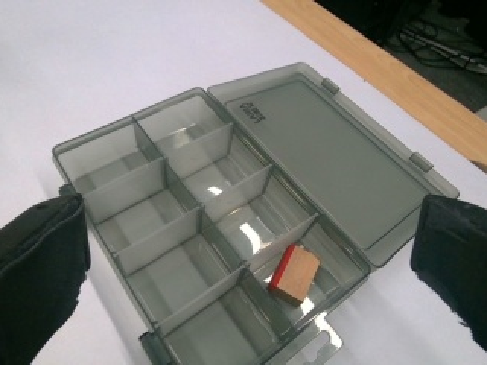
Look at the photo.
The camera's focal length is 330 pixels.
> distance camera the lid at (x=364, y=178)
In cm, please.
29.0 centimetres or so.
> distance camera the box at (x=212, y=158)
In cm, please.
28.4 centimetres or so.
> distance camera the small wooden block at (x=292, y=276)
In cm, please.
22.5 centimetres or so.
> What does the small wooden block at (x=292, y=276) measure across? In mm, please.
I'd say 25 millimetres.
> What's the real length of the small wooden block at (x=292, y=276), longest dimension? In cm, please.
That's around 3.6 centimetres.
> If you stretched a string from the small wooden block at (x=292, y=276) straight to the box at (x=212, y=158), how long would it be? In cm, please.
Around 11.7 centimetres, point to point.
